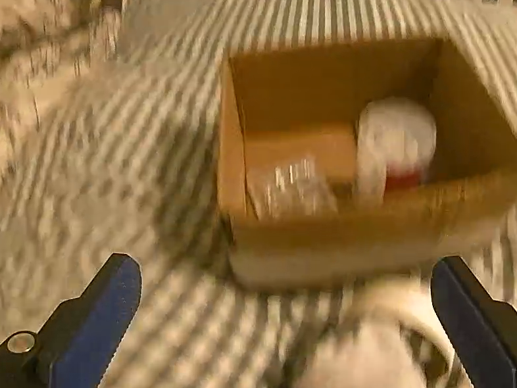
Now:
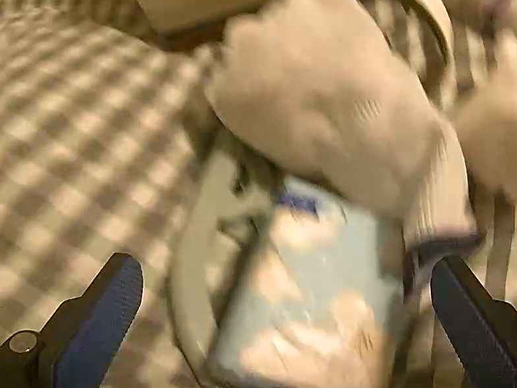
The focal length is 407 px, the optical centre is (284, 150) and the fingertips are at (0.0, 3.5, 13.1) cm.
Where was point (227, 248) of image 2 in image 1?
out of view
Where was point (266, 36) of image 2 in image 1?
[338, 363]
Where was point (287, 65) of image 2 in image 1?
[348, 387]
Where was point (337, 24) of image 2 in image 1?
[385, 361]
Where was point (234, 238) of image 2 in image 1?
out of view
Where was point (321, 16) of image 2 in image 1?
[377, 355]
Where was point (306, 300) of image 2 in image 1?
out of view
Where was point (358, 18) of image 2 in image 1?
[400, 358]
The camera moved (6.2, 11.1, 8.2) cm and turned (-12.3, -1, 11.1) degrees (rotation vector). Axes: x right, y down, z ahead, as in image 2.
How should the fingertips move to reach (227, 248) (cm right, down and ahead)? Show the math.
In image 1: out of view, so can't triangulate
Depth by eye ≈ 14.4 cm
Right of the camera ≈ -2.1 cm
Down from the camera ≈ 3.6 cm
From the fingertips = (right, down, depth) - fingertips = (-2.1, 3.6, 14.4) - (0.0, 3.5, 13.1) = (-2.1, 0.1, 1.3) cm
Between the fingers? maybe
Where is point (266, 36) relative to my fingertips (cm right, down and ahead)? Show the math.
In image 1: (338, 363)
Lens distortion: too large to triangulate
Depth by eye ≈ 14.7 cm
Right of the camera = (x - centre x) * depth / focal length = (266 - 284) * 14.7 / 407 = -0.7 cm
Down from the camera = (y - centre y) * depth / focal length = (36 - 150) * 14.7 / 407 = -4.1 cm
From the fingertips = (right, down, depth) - fingertips = (-0.7, -4.1, 14.7) - (0.0, 3.5, 13.1) = (-0.7, -7.6, 1.6) cm
Between the fingers? no
